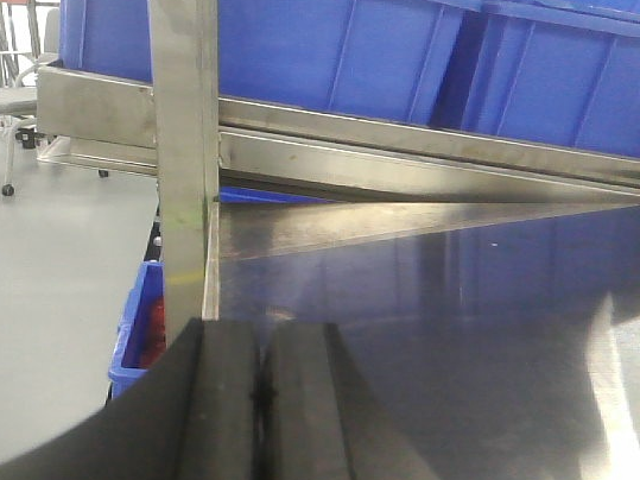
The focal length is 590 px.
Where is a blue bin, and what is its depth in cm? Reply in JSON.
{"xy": [538, 73], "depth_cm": 68.0}
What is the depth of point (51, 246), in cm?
240.7
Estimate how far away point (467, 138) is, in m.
0.674
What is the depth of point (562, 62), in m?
0.676
